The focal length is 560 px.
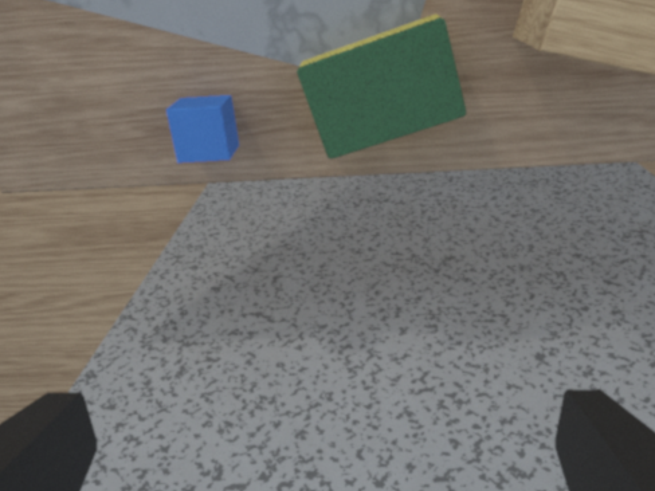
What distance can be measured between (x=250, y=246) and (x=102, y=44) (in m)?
0.418

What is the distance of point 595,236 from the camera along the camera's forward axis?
72.4cm

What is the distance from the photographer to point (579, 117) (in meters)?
0.386

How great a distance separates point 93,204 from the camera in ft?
4.251

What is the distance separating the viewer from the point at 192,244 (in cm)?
79.3

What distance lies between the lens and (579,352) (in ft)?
1.696

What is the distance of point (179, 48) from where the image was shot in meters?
0.380

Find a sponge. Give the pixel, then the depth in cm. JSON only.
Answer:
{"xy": [383, 87], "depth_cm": 35.5}

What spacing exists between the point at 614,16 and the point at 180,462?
1.374 feet

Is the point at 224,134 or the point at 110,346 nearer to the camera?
the point at 224,134

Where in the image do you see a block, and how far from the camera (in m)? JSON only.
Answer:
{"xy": [203, 129], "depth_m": 0.367}

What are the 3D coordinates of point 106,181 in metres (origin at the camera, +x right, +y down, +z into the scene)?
(-0.162, -0.047, 0.425)

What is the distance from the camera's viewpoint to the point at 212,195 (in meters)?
0.964

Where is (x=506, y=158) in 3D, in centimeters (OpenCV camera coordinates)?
(12.9, -6.2, 40.1)

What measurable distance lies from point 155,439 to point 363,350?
0.203 metres

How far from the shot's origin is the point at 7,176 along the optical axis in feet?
1.401

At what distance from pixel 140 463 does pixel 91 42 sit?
0.309 metres
